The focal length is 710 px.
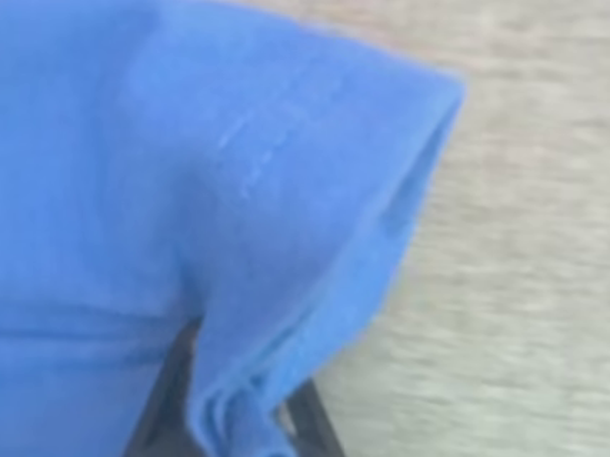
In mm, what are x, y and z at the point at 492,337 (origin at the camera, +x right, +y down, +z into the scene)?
(25, 15, 99)

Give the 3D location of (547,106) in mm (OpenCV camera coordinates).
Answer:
(32, -16, 99)

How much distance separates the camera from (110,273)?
98 mm

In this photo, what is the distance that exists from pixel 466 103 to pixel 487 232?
0.02 metres

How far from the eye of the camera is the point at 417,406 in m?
0.10

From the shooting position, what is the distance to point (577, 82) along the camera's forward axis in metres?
0.10

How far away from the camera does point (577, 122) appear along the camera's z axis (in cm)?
10.0

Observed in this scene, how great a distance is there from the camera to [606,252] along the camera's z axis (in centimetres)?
10.0

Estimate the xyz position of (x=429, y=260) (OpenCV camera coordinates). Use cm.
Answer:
(1.7, 0.5, 9.8)

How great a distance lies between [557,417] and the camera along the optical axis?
0.10 m

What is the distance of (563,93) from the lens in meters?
0.10

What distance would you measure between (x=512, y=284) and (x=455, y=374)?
14 mm

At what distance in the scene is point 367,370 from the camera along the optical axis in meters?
0.10

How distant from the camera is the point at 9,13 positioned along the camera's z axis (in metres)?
0.10
